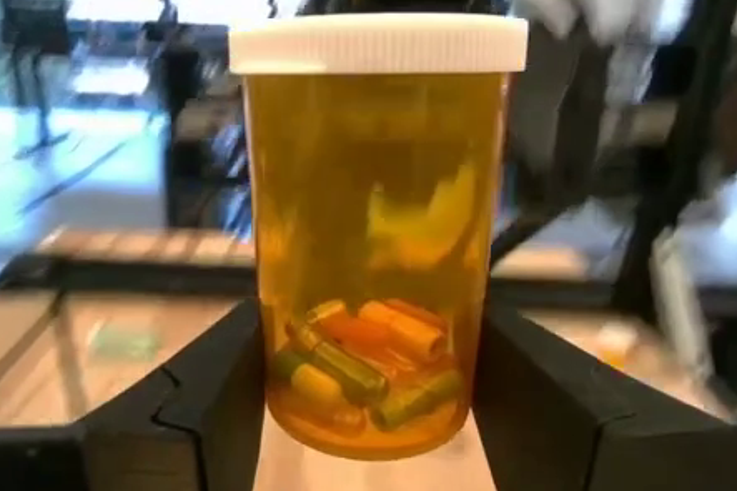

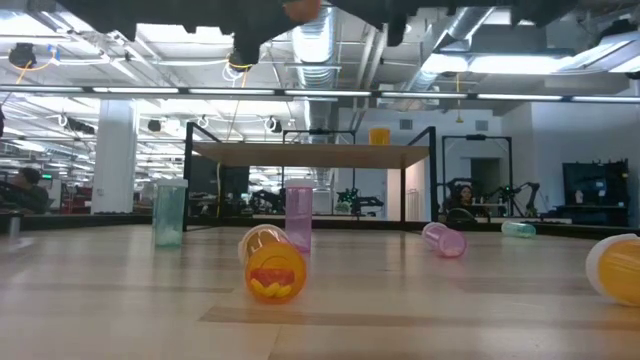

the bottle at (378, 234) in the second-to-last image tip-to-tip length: 70 millimetres
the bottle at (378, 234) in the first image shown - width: 39 millimetres
